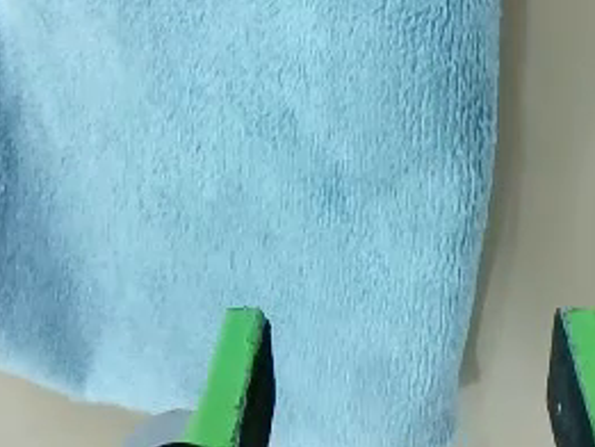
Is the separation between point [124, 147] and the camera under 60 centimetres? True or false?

True

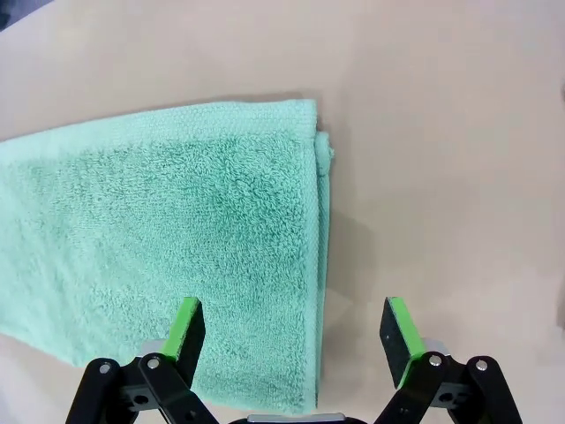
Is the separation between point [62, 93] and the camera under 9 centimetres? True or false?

False

